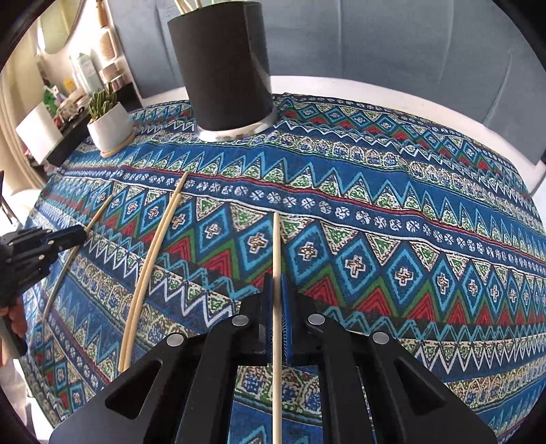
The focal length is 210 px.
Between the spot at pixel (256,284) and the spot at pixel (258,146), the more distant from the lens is the spot at pixel (258,146).
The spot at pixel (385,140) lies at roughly 20.4 cm from the camera.
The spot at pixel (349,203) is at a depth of 16.0 cm.
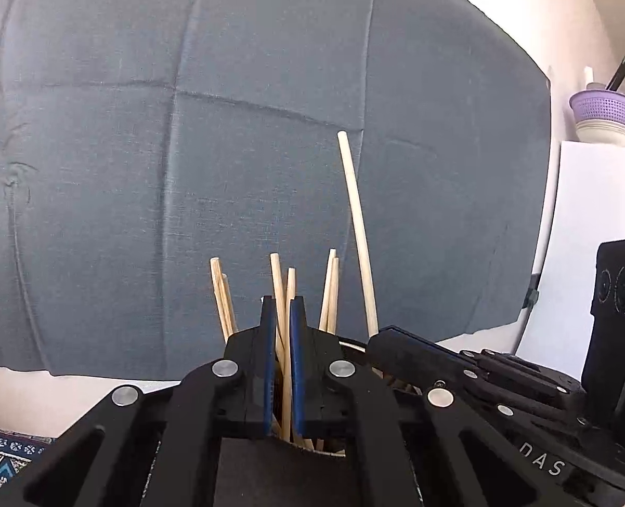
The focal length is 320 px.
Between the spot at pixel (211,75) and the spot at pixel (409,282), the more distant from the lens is the spot at pixel (409,282).
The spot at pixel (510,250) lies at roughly 57.7 cm from the camera.
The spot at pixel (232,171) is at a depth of 28.9 cm.
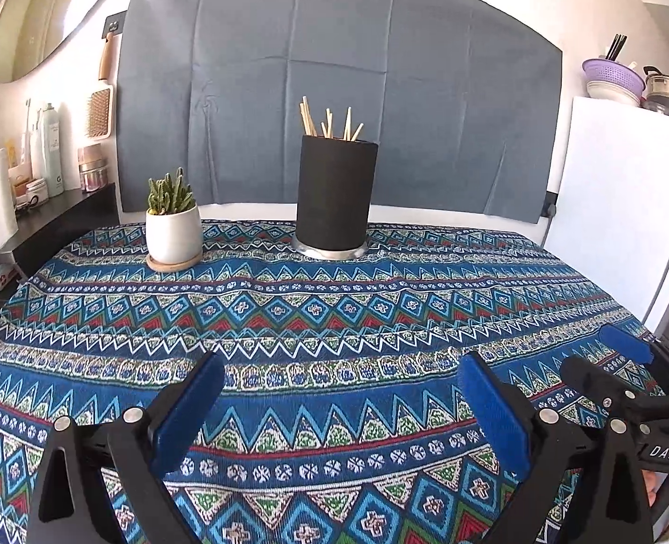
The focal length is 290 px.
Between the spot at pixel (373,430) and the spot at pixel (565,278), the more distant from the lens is the spot at pixel (565,278).
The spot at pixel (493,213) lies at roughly 71.6 cm from the camera.
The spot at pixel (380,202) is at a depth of 64.4 cm.
